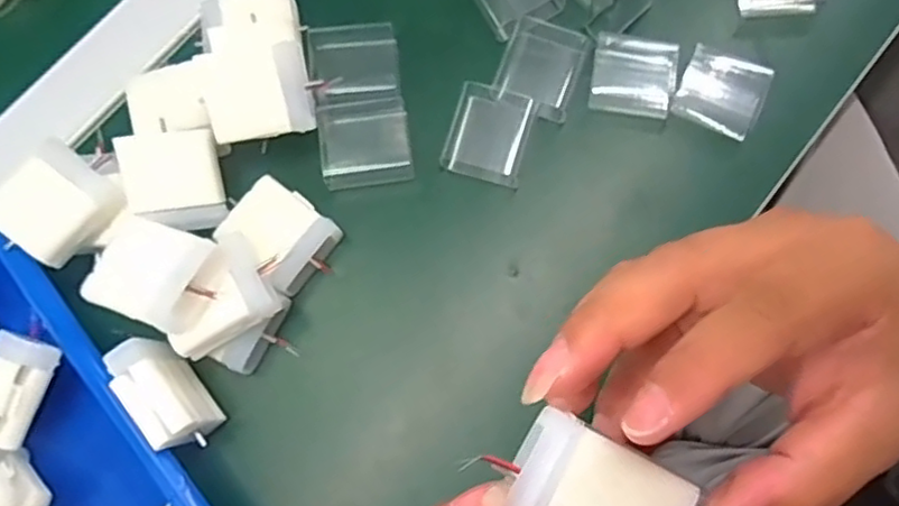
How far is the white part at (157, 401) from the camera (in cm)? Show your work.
Opposite edges: (126, 340), (202, 446)
Actual size: about 5.9 cm
Size in the image = sqrt((202 - 126)^2 + (446 - 340)^2) = 130 px
Focal length: about 690 px
Distance from the camera = focal length * actual size / size in the image = 690 * 5.9 / 130 = 31.3 cm
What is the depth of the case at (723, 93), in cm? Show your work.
Opposite edges: (682, 75), (762, 108)
Actual size: about 4.6 cm
Size in the image = sqrt((762 - 682)^2 + (108 - 75)^2) = 87 px
Distance from the camera = focal length * actual size / size in the image = 690 * 4.6 / 87 = 36.5 cm
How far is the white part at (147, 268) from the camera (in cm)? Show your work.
Opposite edges: (168, 226), (121, 316)
Actual size: about 4.5 cm
Size in the image = sqrt((168 - 121)^2 + (316 - 226)^2) = 102 px
Distance from the camera = focal length * actual size / size in the image = 690 * 4.5 / 102 = 30.4 cm
